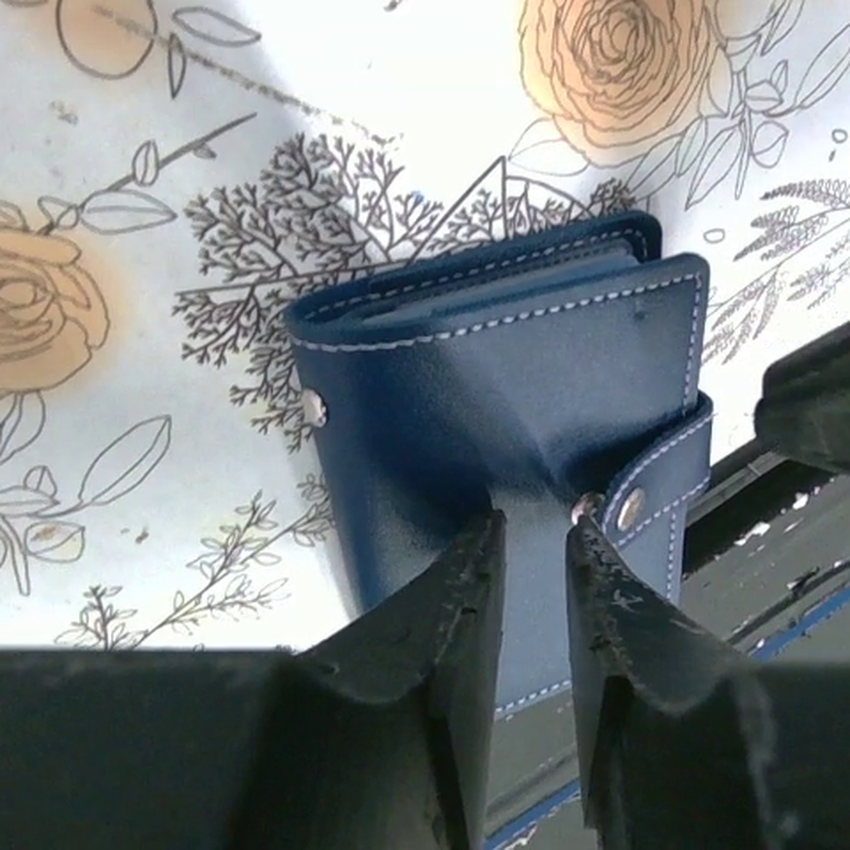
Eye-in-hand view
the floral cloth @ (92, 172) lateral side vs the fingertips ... left
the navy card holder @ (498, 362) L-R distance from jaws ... left: 0.5 centimeters
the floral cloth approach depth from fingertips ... 1.3 centimeters
